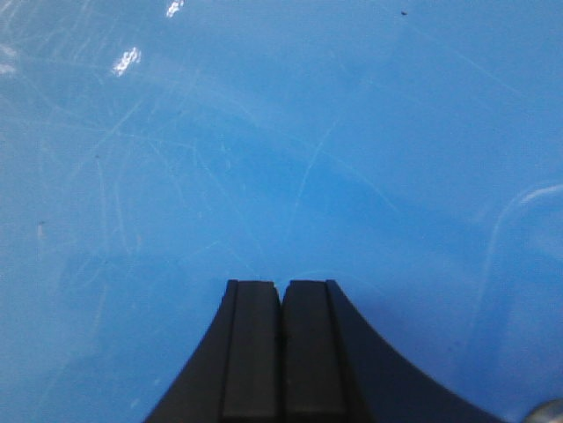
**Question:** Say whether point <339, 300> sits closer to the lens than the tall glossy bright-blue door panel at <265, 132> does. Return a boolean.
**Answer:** true

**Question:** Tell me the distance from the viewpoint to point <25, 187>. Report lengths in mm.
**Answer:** Around 143 millimeters.

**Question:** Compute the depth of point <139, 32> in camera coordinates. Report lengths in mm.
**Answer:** 149 millimeters, roughly.

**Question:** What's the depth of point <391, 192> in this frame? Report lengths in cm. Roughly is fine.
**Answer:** About 16 centimeters.

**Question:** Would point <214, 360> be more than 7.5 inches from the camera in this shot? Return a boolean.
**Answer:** false

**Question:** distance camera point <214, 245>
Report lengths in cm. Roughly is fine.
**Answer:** Maybe 15 centimeters.

